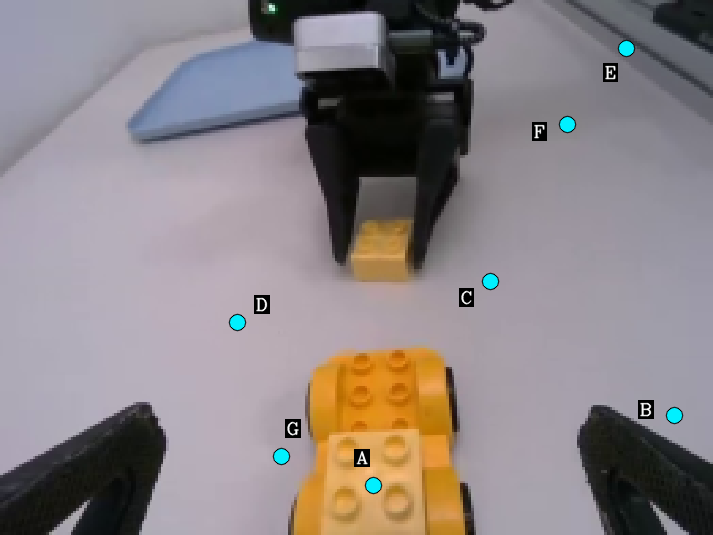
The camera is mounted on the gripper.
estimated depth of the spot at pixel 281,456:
19.1 cm
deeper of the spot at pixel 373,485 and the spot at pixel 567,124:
The spot at pixel 567,124
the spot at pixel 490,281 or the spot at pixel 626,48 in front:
The spot at pixel 490,281
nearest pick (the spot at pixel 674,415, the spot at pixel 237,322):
The spot at pixel 674,415
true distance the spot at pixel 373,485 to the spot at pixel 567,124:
33.1 cm
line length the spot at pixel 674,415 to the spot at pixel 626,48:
39.0 cm
